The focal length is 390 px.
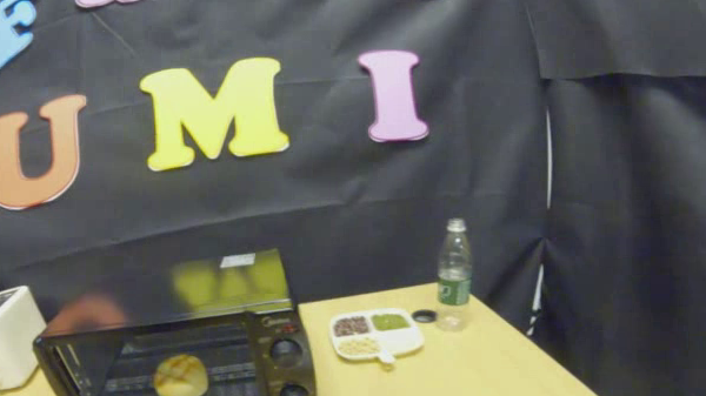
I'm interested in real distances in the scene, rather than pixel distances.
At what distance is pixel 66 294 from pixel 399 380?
82.3 centimetres

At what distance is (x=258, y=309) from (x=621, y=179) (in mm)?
888

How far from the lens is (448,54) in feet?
3.288

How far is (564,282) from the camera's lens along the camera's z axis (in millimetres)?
965

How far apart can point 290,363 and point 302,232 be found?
0.552m

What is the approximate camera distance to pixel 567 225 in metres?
0.964

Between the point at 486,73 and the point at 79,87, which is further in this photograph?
the point at 486,73

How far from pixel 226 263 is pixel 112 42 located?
2.603ft

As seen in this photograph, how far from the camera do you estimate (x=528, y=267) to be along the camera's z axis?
106.4 cm

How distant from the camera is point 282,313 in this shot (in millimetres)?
389

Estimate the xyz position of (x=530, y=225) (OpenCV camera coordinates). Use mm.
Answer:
(537, 65, 1053)

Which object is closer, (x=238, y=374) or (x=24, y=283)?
(x=238, y=374)

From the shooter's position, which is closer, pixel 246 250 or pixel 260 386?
pixel 260 386

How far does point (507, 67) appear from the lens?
102.2cm

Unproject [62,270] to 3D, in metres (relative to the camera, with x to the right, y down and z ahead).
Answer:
(-0.716, 0.150, 0.711)

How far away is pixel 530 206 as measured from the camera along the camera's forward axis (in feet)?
3.438

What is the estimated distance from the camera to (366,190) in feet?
3.179

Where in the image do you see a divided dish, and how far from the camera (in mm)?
[378, 336], 589 mm
